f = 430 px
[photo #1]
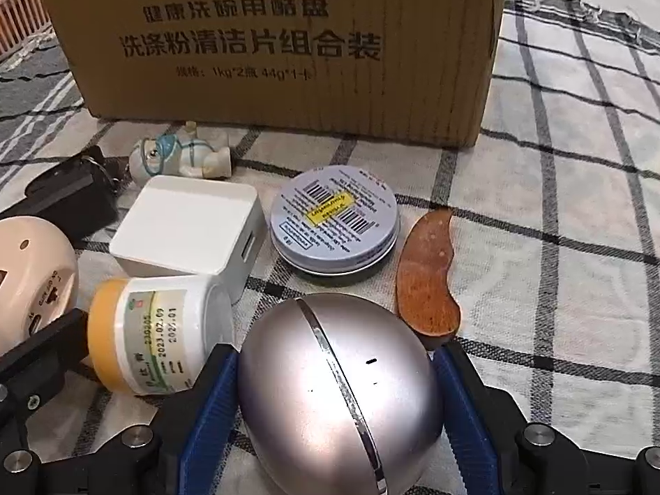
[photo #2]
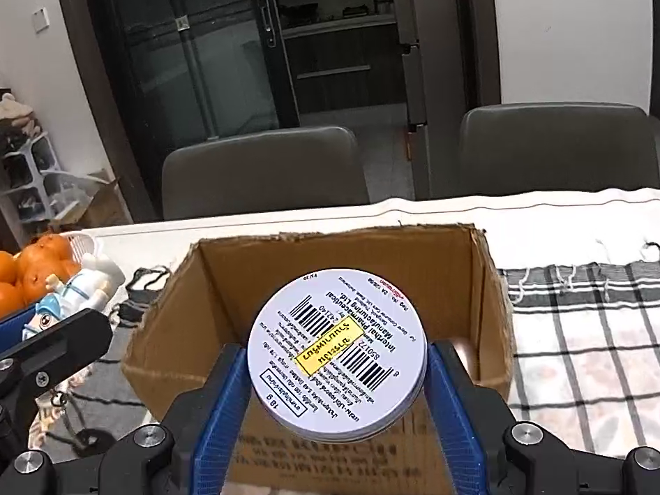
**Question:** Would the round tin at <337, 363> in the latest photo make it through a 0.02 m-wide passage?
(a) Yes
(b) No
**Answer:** (b) No

